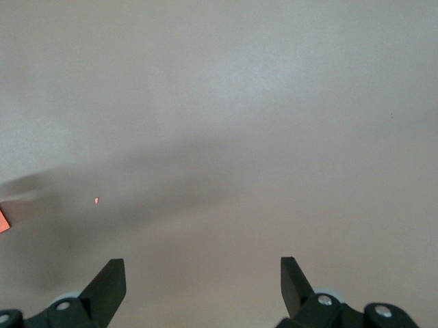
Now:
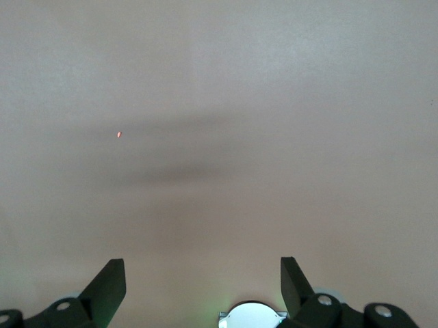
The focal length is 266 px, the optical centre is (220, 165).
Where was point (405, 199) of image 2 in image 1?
[391, 210]
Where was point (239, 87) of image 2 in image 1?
[207, 134]
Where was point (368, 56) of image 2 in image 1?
[323, 84]
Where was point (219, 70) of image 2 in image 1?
[185, 122]
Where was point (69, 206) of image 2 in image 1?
[55, 284]
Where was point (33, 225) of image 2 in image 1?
hidden
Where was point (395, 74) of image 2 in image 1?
[351, 96]
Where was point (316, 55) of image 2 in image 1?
[274, 91]
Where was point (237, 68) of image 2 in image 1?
[202, 117]
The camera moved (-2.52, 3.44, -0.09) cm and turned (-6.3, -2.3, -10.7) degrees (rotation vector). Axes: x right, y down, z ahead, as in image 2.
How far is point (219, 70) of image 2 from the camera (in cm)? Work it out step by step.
Same point in image 1: (185, 122)
Lens distortion: small
Without the rotation = (185, 122) rotated by (6.3, 2.3, 10.7) degrees = (207, 87)
Shift in y = 87 − 70 = 17 px
Pixels from centre = 87 − 165 = -78 px
Depth = (focal length × move down − pixels from centre × move ahead) ÷ shift = (266 × 3.44 − (-78) × (-0.09)) ÷ 17 = (915.04 − 7.02) ÷ 17 = 908.02 ÷ 17 = 53.4 cm
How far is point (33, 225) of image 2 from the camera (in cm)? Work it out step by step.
Same point in image 1: hidden, so can't triangulate
Depth ≈ 69.6 cm
